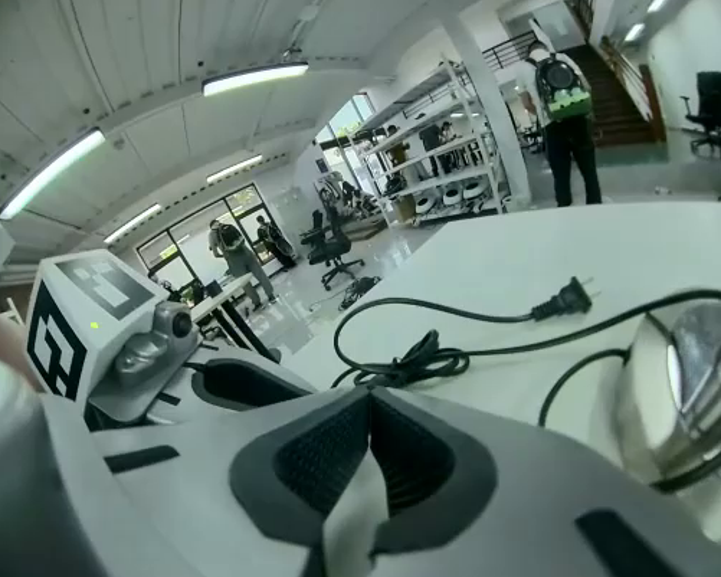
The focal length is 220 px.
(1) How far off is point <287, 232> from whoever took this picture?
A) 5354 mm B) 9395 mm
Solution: A
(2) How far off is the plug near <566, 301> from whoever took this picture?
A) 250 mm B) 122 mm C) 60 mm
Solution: B
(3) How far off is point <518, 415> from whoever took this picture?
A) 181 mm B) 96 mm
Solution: B
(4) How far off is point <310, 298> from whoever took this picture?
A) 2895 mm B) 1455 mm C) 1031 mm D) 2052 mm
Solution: A
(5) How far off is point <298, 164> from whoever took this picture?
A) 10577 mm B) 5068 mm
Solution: B
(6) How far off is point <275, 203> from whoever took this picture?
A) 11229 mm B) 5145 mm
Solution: B
